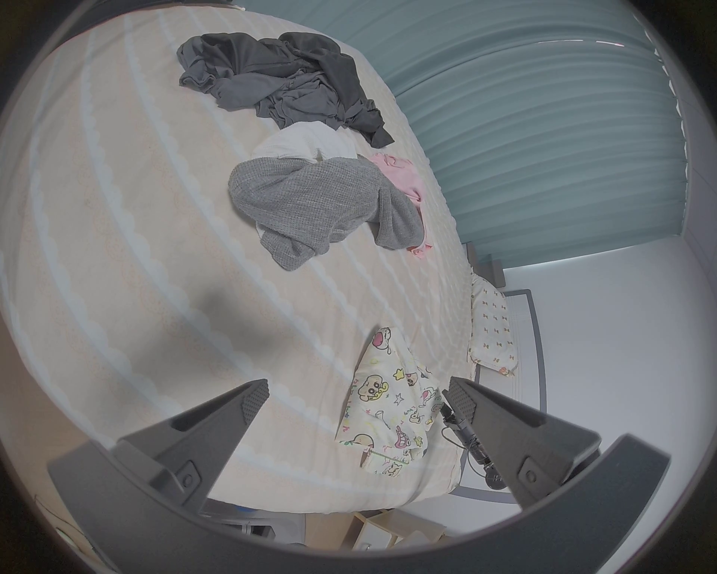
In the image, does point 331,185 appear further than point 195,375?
Yes

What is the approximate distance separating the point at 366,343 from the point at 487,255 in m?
1.829

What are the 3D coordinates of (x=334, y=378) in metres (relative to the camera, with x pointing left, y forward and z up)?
(0.034, 0.254, -0.127)

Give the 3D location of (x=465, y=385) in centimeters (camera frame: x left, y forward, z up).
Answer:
(-5.1, 7.8, -4.7)

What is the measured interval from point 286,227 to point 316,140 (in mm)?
128

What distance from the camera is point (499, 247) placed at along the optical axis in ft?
4.929

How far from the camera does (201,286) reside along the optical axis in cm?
15.1

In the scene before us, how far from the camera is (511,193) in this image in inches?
42.29

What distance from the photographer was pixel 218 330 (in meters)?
0.157

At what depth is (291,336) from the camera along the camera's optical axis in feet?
0.717

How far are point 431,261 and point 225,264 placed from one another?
1.917 feet

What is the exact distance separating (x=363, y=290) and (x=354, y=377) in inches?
5.69

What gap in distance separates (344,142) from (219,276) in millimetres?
270

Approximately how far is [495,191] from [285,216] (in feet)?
5.055

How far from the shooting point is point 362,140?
0.419 m

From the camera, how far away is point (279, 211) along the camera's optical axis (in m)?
0.186

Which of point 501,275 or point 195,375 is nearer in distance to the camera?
point 195,375

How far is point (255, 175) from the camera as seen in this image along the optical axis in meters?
0.156

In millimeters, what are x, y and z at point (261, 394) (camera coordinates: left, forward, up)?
(48, 82, -53)

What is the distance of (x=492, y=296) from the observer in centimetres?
121.0

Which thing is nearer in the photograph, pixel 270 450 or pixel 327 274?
pixel 270 450

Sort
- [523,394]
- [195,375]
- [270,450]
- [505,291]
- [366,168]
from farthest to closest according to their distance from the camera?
1. [505,291]
2. [523,394]
3. [366,168]
4. [270,450]
5. [195,375]

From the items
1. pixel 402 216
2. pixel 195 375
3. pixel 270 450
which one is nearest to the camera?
pixel 195 375
